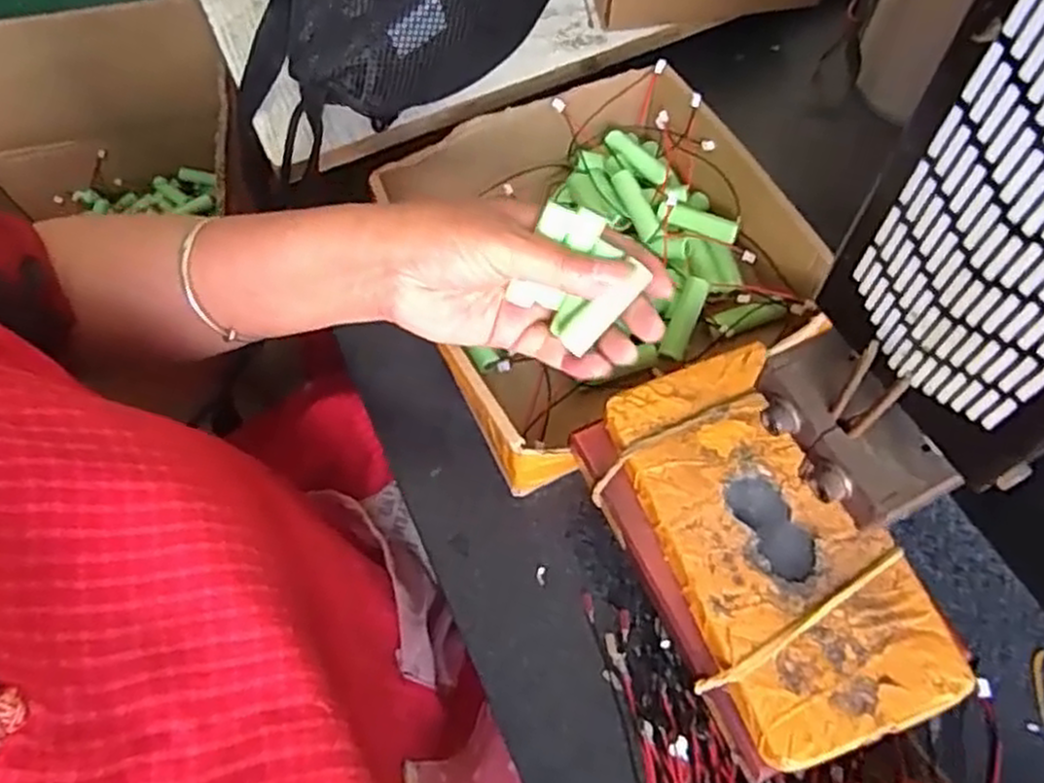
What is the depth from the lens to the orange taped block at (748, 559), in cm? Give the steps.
Edge pixels: (650, 380), (873, 743)
Actual size across the view ≈ 17.2 cm
Size in the image = √((873 − 650)² + (743 − 380)²) = 426 px
Focal length ≈ 770 px
Distance = focal length × actual size ÷ size in the image = 770 × 17.2 ÷ 426 = 31.1 cm
